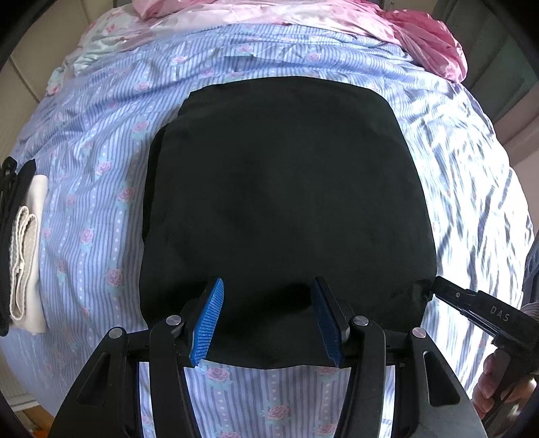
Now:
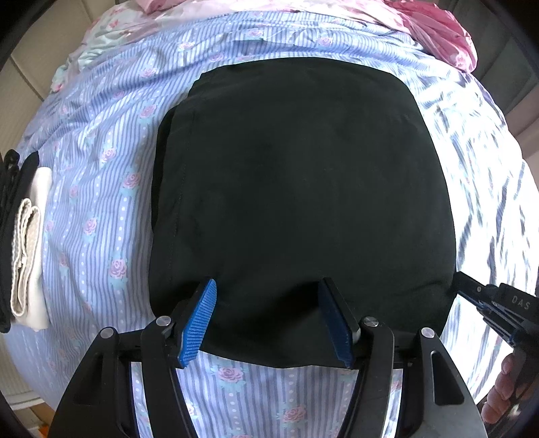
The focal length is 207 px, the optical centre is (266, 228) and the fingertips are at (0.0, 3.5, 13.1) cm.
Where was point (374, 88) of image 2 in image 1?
[355, 105]
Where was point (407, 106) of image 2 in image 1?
[387, 122]
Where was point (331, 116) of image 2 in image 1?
[312, 132]
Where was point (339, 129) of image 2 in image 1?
[320, 144]
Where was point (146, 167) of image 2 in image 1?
[139, 182]
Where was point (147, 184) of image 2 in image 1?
[140, 198]
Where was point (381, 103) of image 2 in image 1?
[361, 119]
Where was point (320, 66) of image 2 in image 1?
[304, 85]
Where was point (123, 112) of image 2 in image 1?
[117, 125]
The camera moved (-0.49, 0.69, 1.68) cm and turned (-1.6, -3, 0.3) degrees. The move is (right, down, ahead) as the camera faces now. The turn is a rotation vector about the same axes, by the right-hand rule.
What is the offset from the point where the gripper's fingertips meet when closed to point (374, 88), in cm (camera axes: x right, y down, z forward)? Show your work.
Same point in image 1: (355, 105)
Lens distortion: too large to triangulate
Depth ≈ 14.8 cm
Right of the camera ≈ 10.6 cm
Down from the camera ≈ -13.8 cm
From the fingertips = (right, down, depth) - fingertips = (10.6, -13.8, 14.8) - (0.0, 3.5, 13.1) = (10.6, -17.3, 1.7) cm
Would the fingertips close on that exact spot? no
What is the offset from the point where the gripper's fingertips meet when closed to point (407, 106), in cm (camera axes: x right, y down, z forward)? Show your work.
Same point in image 1: (387, 122)
Lens distortion: too large to triangulate
Depth ≈ 15.4 cm
Right of the camera ≈ 15.1 cm
Down from the camera ≈ -13.1 cm
From the fingertips = (right, down, depth) - fingertips = (15.1, -13.1, 15.4) - (0.0, 3.5, 13.1) = (15.1, -16.6, 2.3) cm
Would the fingertips close on that exact spot? no
